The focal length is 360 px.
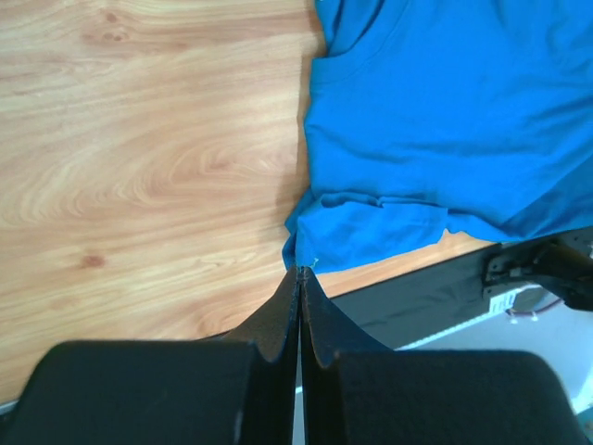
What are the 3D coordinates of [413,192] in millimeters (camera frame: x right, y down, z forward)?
(108, -32, 351)

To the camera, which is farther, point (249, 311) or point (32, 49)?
point (249, 311)

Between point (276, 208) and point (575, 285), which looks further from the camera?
point (575, 285)

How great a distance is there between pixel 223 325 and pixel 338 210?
165 mm

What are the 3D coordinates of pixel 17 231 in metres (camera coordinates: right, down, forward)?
(-0.206, 0.004, 0.258)

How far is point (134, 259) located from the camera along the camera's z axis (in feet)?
0.979

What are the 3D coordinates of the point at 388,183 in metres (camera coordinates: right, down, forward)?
(0.080, -0.039, 0.336)

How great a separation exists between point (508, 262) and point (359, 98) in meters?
0.318

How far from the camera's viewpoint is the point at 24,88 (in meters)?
0.223

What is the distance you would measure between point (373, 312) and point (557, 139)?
27.0 cm

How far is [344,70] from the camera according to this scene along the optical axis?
0.275m

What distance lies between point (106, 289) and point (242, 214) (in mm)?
130

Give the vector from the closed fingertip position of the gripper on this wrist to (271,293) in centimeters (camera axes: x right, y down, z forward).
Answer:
(-3.0, 4.8, 21.6)

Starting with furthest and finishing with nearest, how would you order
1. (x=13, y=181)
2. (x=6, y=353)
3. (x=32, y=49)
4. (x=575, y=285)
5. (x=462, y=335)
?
1. (x=462, y=335)
2. (x=575, y=285)
3. (x=6, y=353)
4. (x=13, y=181)
5. (x=32, y=49)

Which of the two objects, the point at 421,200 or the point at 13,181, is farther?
the point at 421,200

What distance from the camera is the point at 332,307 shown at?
101mm

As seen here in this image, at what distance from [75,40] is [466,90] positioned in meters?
0.306

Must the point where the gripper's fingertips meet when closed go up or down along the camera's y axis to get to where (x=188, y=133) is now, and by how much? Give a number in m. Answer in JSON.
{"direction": "up", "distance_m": 0.088}

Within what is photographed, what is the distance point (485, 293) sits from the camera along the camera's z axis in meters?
0.479

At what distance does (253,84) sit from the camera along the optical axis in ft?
0.881

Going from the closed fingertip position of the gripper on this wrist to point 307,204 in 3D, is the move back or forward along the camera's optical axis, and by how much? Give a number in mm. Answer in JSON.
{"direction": "forward", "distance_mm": 172}

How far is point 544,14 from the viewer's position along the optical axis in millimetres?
312

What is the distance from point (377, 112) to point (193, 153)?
0.503 feet

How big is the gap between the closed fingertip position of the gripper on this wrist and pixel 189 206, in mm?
175

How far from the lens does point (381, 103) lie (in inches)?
11.76

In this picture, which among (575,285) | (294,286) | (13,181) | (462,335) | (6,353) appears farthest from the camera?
(462,335)

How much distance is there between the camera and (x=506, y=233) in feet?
1.314
